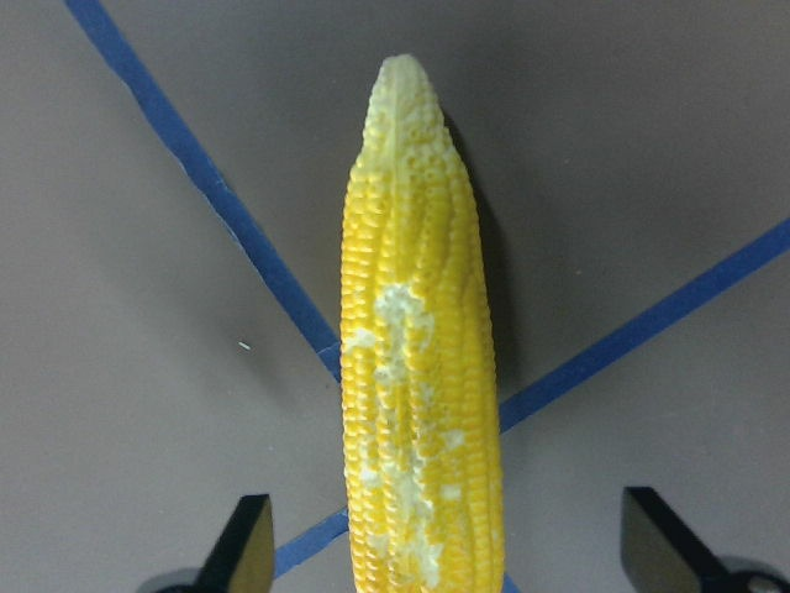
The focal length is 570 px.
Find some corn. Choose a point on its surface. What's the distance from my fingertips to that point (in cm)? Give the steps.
Where the fingertips would meet: pixel (442, 504), depth ≈ 16.0 cm
Corn: pixel (421, 425), depth ≈ 16.4 cm
Forward = object depth - fingertip depth = 16.4 - 16.0 = 0.4 cm
Right of the fingertips ≈ -0.6 cm
Down from the fingertips ≈ -2.1 cm
Total distance = √(forward² + right² + down²) = √(0.4² + (-0.6)² + (-2.1)²) = 2.2 cm
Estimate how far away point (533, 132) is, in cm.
19.7
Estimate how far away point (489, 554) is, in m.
0.176
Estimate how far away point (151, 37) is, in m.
0.193
